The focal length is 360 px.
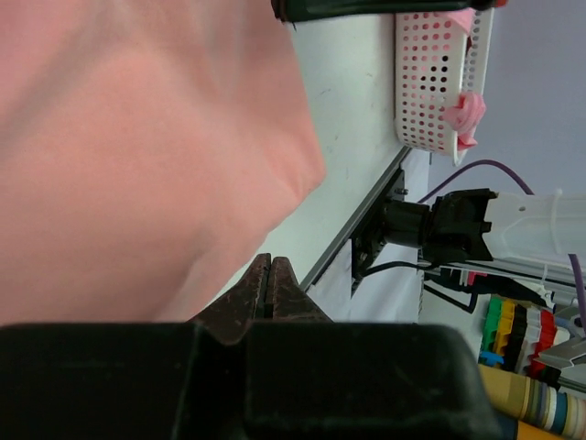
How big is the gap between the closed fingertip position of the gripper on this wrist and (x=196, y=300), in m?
0.04

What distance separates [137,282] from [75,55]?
0.08 meters

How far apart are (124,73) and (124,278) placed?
0.07 m

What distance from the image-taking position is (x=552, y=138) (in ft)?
2.00

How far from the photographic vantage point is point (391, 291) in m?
0.69

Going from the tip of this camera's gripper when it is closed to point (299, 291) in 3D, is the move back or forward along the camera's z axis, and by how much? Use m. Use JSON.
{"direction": "back", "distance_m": 0.047}

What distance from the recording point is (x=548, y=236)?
0.37 meters

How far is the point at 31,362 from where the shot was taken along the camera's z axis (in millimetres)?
32

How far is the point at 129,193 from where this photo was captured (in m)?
0.13

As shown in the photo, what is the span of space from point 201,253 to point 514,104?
659mm

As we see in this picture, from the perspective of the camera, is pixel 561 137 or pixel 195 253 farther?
pixel 561 137

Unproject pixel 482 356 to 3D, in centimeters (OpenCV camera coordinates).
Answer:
(155.7, 104.7, 281.4)

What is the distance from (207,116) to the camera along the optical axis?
0.16m

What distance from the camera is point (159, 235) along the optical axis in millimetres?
139

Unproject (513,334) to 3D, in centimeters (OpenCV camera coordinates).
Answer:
(179.0, 87.0, 280.4)

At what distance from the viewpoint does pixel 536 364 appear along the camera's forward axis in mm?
2831

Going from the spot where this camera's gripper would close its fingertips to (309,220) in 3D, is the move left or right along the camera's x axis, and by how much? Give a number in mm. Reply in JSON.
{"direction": "right", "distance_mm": 27}

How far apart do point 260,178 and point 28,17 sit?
0.12m

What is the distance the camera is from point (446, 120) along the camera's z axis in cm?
42.3

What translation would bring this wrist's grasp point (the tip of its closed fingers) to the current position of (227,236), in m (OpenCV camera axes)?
(-0.023, -0.010, 0.023)

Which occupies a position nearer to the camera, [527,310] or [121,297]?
[121,297]

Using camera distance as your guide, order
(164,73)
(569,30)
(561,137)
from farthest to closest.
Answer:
(561,137) → (569,30) → (164,73)

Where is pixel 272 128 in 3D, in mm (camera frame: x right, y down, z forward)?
(-8, -55, 210)

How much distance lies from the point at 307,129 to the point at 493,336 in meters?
3.20

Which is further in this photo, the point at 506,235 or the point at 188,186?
the point at 506,235

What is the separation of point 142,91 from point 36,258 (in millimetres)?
67

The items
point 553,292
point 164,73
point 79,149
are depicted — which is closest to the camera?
point 79,149
